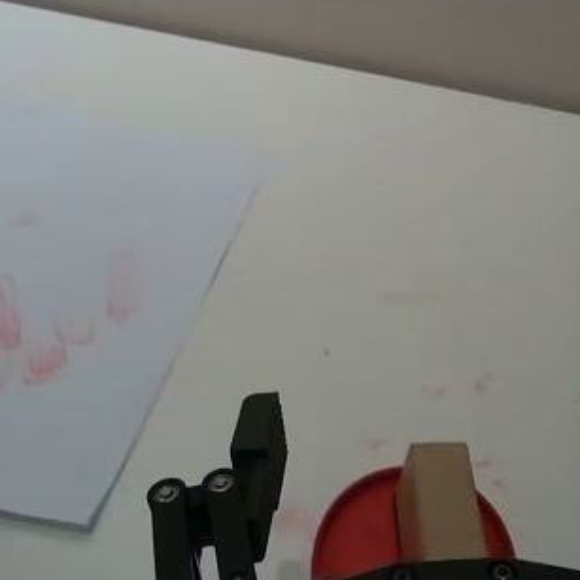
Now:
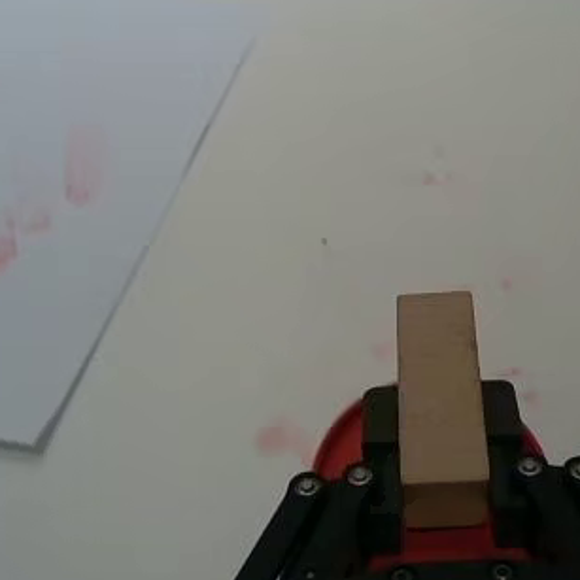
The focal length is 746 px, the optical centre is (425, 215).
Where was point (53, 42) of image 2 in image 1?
[94, 179]
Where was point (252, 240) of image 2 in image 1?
[265, 350]
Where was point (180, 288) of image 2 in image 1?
[205, 391]
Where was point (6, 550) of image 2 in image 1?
out of view
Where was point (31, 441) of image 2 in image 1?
[84, 521]
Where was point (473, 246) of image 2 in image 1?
[452, 354]
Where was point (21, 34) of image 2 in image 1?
[67, 173]
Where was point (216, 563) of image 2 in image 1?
out of view
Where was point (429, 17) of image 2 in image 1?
[413, 156]
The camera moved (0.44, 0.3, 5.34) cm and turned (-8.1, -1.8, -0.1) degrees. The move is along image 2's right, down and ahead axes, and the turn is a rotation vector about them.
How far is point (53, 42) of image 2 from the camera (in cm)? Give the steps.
Same point in image 1: (94, 179)
Lens distortion: small
Corrected for the turn = (94, 179) rotated by (8.1, 1.8, 0.1) degrees = (117, 72)
Disparity in x = 117 - 53 = 64 px
Pixels from centre = 117 - 425 = -308 px
Depth = (focal length * move right - pixels from centre * move ahead) / disparity = (746 * 0.44 - (-308) * 5.34) / 64 = (328.24 - (-1644.72)) / 64 = 1972.96 / 64 = 30.8 cm
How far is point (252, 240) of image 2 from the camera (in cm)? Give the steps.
Same point in image 1: (265, 350)
Lens distortion: small
Corrected for the turn = (265, 350) rotated by (8.1, 1.8, 0.1) degrees = (291, 242)
Disparity in x = 291 - 252 = 39 px
Pixels from centre = 291 - 425 = -134 px
Depth = (focal length * move right - pixels from centre * move ahead) / disparity = (746 * 0.44 - (-134) * 5.34) / 39 = (328.24 - (-715.56)) / 39 = 1043.8 / 39 = 26.8 cm
